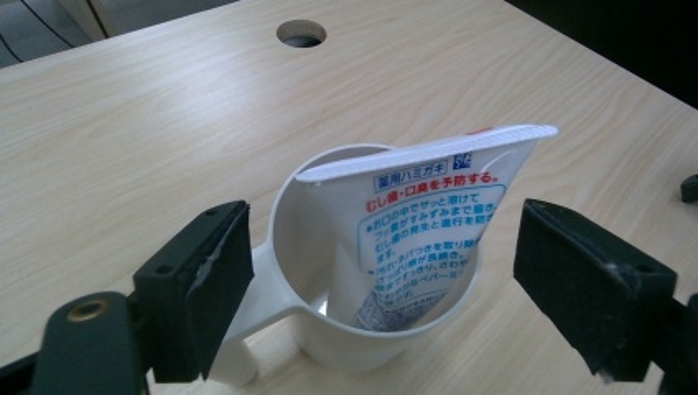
Estimate how far the point at (191, 50) lies from the point at (465, 195) in the physical scene. In cm, please. Digits only.
=> 31.9
Of the point at (191, 50) and the point at (229, 135), which has the smaller depth?
=> point at (229, 135)
Distance of the point at (465, 195) from the lens (cm)? Digits only.
=> 8.7
